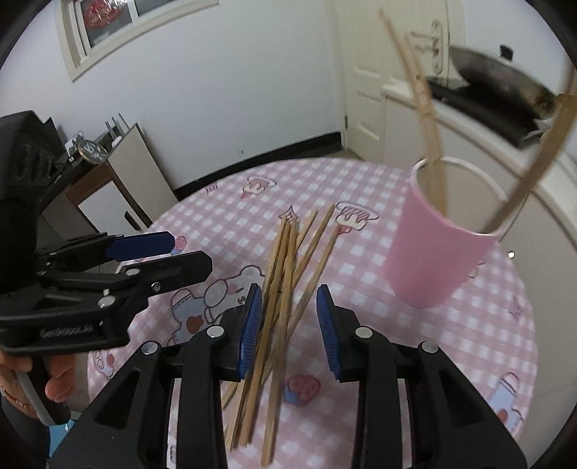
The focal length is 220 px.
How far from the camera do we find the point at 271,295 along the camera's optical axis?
8.20 inches

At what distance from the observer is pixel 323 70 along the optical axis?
1.23 m

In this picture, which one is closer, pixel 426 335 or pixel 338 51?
pixel 426 335

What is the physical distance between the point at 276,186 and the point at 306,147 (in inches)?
58.18

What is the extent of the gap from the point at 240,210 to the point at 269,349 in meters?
0.19

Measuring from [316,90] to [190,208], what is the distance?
1.46m

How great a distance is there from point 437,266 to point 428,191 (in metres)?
0.06

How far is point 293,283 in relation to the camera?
213mm

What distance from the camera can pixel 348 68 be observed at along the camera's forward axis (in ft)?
3.66

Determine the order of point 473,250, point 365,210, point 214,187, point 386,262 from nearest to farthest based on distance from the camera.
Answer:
point 473,250
point 386,262
point 365,210
point 214,187

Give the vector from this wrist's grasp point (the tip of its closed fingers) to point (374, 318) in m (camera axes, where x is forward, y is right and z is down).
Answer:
(0.048, 0.076, 0.037)

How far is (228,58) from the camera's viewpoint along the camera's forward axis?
101.0 centimetres

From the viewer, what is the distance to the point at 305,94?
1341 millimetres

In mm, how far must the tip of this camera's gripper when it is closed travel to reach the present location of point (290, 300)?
79

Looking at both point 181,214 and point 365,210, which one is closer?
point 365,210

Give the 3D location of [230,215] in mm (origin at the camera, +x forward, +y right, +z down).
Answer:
(295, -76, -27)

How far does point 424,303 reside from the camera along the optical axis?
16.6 cm

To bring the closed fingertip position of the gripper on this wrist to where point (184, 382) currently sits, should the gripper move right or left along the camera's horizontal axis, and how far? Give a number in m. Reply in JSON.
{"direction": "left", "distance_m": 0.032}

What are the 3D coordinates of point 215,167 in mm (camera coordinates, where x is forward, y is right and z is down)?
(1529, -530, -496)

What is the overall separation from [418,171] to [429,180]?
0.02 meters

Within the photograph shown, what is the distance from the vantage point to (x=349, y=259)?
0.22m

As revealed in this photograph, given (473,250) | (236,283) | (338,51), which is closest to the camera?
(473,250)

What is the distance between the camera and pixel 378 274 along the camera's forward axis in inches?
8.00

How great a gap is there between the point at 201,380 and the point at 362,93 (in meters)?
1.52

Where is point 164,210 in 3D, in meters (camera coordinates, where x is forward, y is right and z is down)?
(1.193, -0.737, -0.153)

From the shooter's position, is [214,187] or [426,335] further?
[214,187]

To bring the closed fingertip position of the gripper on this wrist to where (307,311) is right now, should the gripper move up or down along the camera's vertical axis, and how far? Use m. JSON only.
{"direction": "down", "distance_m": 0.032}
